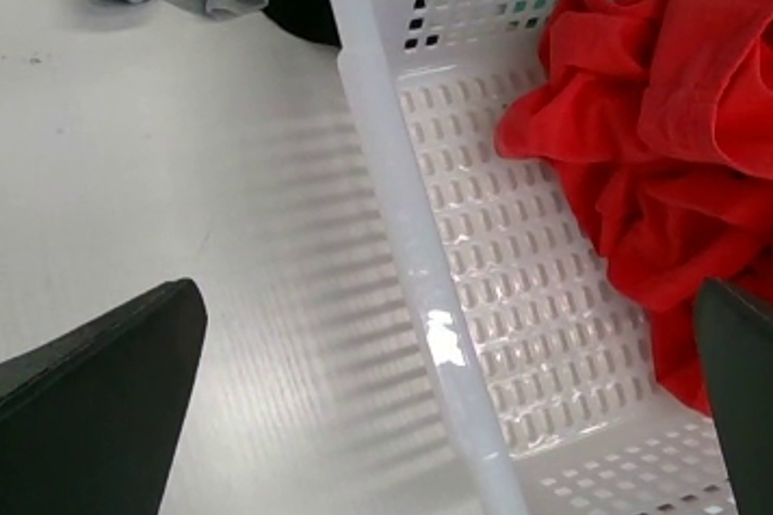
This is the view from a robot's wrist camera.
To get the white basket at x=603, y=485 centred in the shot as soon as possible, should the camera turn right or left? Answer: right
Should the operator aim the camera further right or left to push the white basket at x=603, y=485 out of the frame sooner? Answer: left
